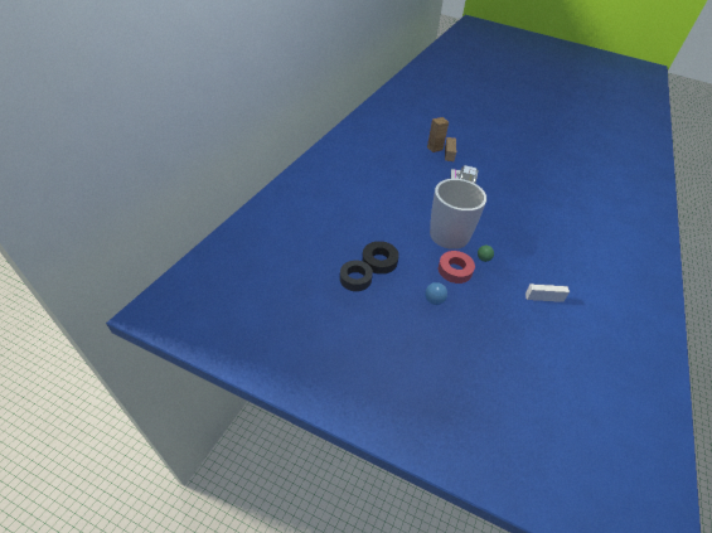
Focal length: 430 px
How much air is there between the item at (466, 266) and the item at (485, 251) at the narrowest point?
approximately 0.021 m
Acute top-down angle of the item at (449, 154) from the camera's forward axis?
approximately 6 degrees
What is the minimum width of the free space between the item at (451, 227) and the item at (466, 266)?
approximately 0.022 m
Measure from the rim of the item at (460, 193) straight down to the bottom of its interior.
approximately 0.100 m
